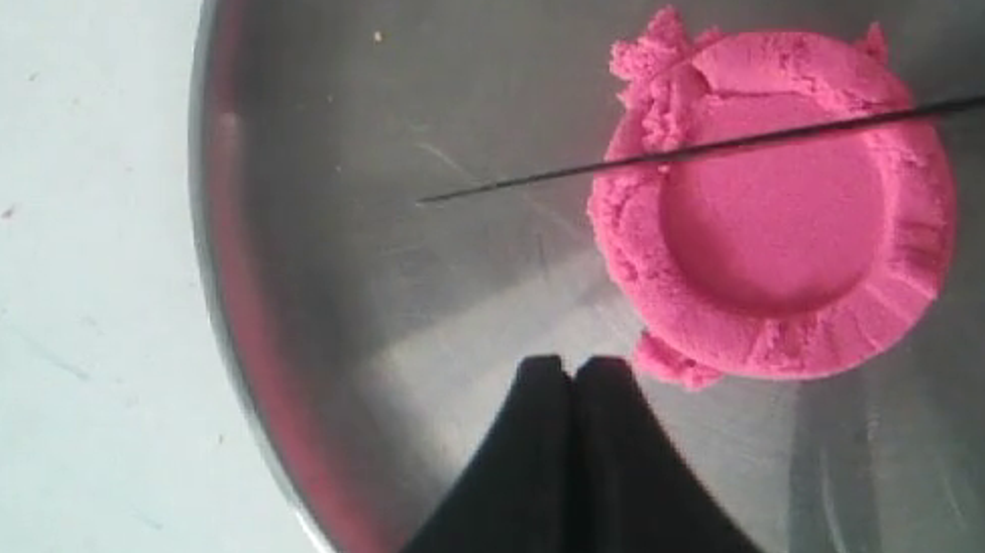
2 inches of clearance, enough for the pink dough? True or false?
false
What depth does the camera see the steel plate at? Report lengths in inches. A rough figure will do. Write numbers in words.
eight inches
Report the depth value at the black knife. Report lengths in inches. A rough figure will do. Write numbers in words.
seven inches
